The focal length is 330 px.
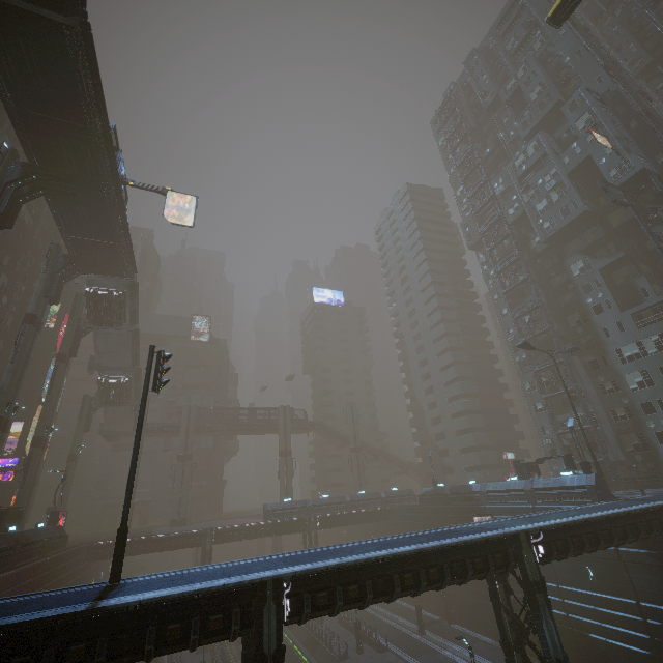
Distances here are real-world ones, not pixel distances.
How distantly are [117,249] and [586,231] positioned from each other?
5461 centimetres

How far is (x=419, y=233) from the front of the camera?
246 feet

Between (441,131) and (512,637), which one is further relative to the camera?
(441,131)

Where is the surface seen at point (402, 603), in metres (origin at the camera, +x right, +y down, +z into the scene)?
(9.88, 37.86, 46.16)

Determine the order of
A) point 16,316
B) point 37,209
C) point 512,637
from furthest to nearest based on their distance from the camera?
point 37,209, point 16,316, point 512,637

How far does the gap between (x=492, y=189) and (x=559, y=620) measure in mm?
54037

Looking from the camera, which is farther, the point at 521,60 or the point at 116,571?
the point at 521,60

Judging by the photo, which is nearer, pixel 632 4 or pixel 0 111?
pixel 0 111

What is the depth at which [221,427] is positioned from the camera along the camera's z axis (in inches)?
2322

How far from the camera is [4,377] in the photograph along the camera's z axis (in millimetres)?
26766

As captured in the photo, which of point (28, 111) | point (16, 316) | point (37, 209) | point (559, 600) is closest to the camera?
point (28, 111)

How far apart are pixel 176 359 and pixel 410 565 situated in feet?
229

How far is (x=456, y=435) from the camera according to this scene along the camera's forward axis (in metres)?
59.3

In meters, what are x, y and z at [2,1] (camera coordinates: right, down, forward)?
(-16.29, -16.34, 16.42)

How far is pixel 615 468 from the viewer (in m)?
37.7

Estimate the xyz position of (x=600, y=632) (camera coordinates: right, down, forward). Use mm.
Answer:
(20210, 22624, 24922)

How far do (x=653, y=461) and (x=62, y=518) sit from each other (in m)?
67.7

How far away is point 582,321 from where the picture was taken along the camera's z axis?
4153cm

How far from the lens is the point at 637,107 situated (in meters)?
38.1

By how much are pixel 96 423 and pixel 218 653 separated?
184 ft

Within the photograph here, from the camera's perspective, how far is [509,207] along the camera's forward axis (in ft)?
163

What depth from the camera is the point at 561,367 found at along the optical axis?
41.9 metres

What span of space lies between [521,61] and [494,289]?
37000 mm
